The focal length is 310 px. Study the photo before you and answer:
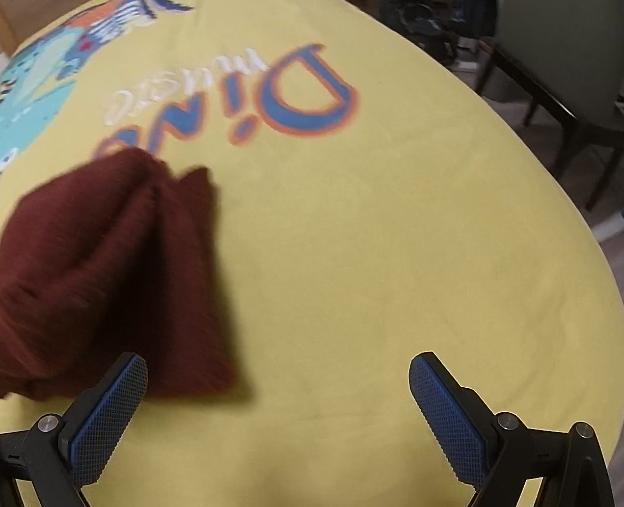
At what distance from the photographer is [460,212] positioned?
0.883ft

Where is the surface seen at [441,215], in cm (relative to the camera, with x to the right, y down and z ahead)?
(11.8, -3.5, 26.7)

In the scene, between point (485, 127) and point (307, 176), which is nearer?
point (307, 176)

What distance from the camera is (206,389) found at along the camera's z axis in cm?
19.8

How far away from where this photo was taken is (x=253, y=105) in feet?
1.151

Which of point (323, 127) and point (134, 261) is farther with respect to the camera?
point (323, 127)

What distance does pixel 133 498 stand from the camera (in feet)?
0.532

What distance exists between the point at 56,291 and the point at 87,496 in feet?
0.611

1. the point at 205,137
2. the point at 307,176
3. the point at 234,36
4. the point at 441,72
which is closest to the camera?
the point at 307,176

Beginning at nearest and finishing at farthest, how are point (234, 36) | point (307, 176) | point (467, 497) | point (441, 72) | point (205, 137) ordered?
point (467, 497), point (307, 176), point (205, 137), point (441, 72), point (234, 36)

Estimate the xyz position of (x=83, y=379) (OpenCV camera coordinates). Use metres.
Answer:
(-0.182, 0.102, 0.190)

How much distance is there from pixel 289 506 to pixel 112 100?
0.597 m

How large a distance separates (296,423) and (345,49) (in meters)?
0.514

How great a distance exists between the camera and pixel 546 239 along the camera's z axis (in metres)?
0.255

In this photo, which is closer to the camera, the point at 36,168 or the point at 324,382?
the point at 324,382

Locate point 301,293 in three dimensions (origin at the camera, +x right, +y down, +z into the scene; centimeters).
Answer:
(-0.8, 3.0, 23.8)

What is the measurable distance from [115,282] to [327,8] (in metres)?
0.740

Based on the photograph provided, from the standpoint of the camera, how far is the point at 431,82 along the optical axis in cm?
38.3

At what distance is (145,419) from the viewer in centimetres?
19.5

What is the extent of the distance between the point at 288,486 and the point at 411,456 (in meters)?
0.088

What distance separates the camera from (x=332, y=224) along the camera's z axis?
26.4 cm

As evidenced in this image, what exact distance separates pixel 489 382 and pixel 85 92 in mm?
780

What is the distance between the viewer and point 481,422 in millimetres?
67
